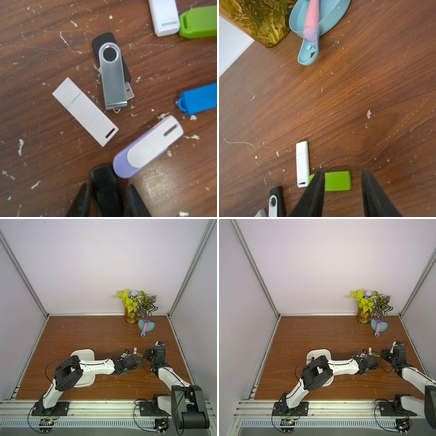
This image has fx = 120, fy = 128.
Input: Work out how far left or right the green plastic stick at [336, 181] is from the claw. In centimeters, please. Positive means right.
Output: -0.2
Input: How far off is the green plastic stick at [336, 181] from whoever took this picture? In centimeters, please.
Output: 14.7
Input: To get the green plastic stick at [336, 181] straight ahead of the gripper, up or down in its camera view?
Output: down
